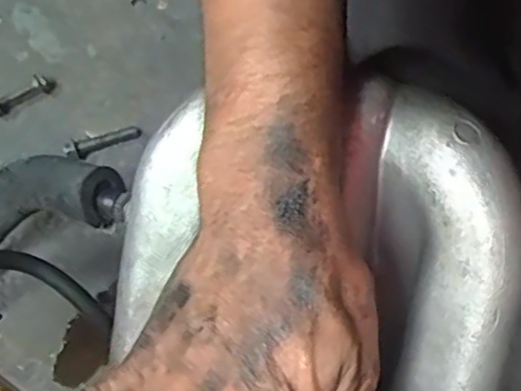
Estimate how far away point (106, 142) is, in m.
0.557
